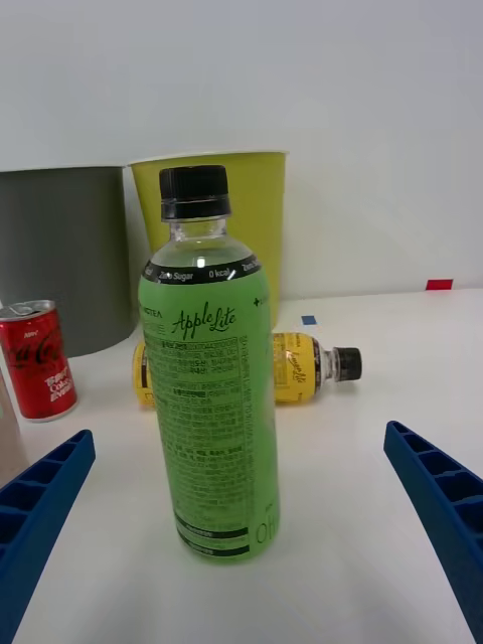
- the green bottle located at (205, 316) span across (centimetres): 5.9
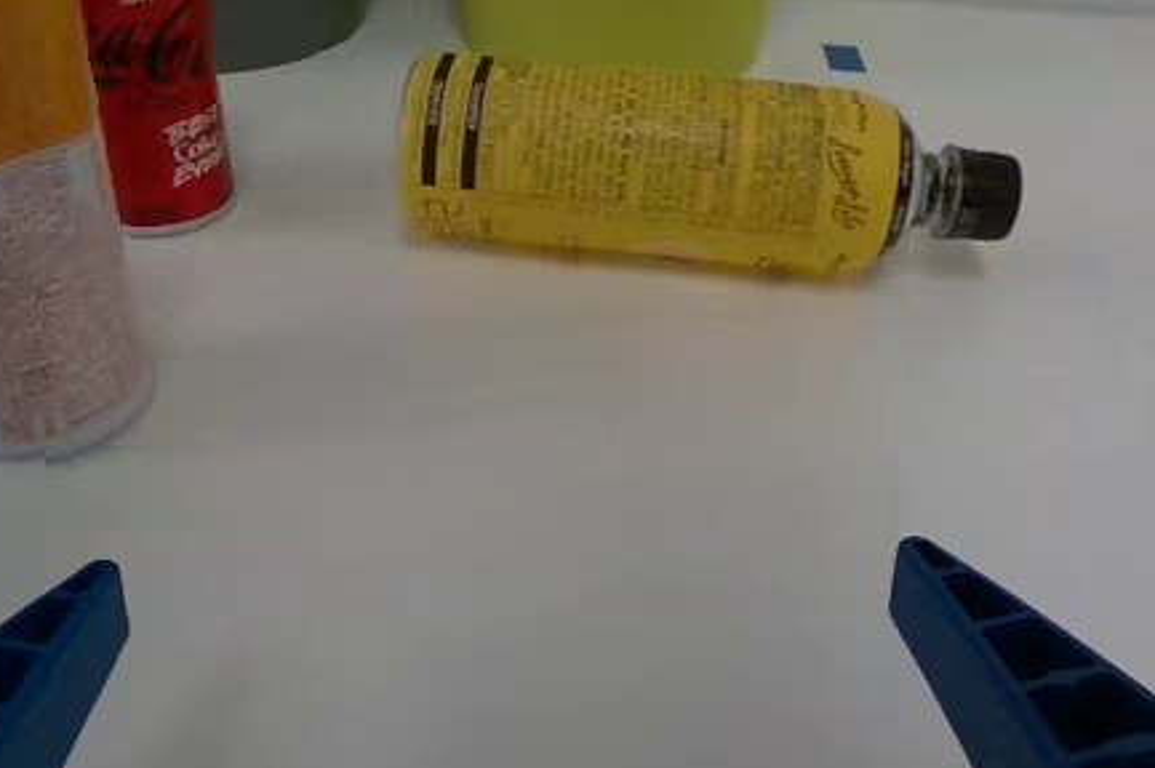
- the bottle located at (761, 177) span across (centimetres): 6.1
